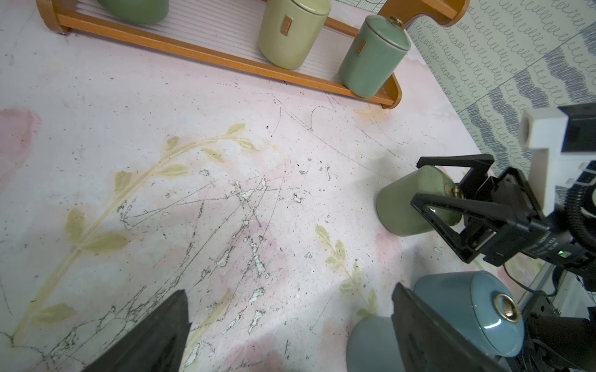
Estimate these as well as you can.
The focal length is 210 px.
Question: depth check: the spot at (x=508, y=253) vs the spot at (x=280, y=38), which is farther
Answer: spot at (x=280, y=38)

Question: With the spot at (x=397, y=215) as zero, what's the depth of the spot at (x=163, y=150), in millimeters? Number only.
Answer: -73

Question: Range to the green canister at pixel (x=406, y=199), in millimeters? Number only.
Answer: 274

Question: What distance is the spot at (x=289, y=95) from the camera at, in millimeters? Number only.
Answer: 328

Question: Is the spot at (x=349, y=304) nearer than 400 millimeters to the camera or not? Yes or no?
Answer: yes

